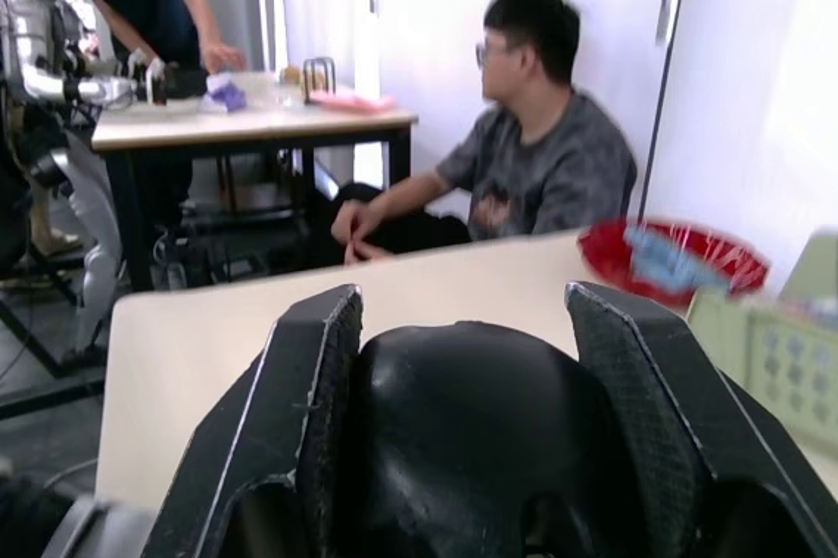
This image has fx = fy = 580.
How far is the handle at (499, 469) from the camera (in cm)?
7.2
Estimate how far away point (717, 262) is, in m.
0.758
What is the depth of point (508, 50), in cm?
117.0
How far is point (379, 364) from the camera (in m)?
0.080
